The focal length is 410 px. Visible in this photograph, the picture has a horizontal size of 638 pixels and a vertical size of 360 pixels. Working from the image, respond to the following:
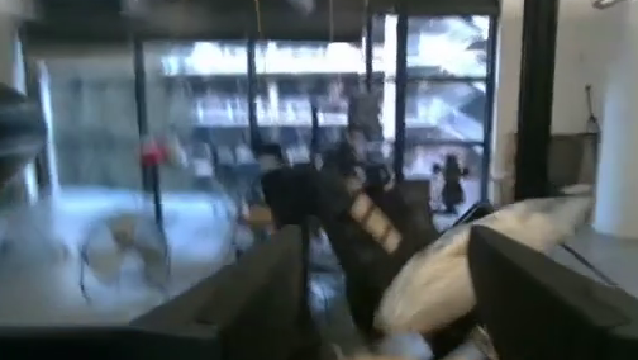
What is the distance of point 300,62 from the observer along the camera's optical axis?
408.4 cm

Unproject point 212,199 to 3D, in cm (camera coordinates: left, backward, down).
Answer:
(111.0, -442.4, 20.4)

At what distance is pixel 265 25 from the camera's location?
160.58 inches

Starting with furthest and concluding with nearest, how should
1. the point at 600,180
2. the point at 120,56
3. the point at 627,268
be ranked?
the point at 120,56, the point at 600,180, the point at 627,268

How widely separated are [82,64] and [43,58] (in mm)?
433

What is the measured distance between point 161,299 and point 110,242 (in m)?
0.658

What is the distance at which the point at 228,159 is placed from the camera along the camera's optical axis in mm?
4342

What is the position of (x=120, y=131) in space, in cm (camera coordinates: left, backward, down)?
(209.8, -454.0, -52.3)

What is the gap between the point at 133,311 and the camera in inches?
117.07

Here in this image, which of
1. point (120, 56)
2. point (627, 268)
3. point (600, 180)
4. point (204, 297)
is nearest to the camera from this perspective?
point (204, 297)

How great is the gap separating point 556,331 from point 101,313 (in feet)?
11.116

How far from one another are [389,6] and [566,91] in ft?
6.468

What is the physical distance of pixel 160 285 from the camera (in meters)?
3.302

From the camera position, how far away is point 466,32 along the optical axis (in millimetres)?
3823

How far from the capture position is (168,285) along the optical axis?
10.716 ft

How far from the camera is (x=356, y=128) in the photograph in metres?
4.043

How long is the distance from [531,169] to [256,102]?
388.0 cm

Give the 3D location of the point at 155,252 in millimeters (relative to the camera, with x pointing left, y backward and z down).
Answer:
(1291, -3381, 576)

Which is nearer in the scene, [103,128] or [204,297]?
[204,297]

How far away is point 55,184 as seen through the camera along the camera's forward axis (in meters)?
4.733

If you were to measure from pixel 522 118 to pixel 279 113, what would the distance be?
3773 millimetres

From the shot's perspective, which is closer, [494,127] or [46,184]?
[494,127]

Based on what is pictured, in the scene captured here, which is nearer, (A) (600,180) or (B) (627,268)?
(B) (627,268)
